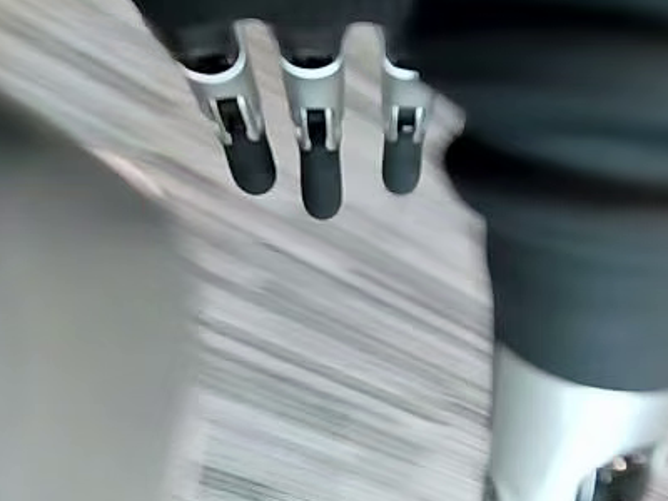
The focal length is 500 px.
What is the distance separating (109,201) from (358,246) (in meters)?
0.498

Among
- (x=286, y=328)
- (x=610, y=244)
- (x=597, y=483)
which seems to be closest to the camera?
(x=610, y=244)

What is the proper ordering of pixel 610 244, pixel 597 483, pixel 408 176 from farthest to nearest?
pixel 408 176 > pixel 597 483 > pixel 610 244

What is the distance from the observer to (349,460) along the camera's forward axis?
0.563m

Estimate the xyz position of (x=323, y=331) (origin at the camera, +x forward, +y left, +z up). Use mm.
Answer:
(573, 12, -93)

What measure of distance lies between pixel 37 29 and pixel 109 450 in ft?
1.771

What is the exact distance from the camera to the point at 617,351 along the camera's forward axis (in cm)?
7.1

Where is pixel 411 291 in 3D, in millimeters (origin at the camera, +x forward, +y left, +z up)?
(620, -97, -51)

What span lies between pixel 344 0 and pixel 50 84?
1.749 ft

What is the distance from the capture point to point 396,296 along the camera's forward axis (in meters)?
0.612

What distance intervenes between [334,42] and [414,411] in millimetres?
546

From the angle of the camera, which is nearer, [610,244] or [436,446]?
[610,244]

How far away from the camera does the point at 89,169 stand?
113 millimetres

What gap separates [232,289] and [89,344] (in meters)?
0.449

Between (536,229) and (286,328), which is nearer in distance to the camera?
(536,229)

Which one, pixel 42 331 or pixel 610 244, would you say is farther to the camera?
pixel 42 331

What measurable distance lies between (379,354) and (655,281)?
0.543m

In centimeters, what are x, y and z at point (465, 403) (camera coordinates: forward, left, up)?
(62.3, -16.9, -19.6)

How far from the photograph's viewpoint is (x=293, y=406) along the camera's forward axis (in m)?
0.549

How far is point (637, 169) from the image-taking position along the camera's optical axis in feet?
0.197

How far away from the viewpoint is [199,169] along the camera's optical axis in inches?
21.75

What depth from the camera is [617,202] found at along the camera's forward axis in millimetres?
59

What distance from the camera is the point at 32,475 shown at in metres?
0.089
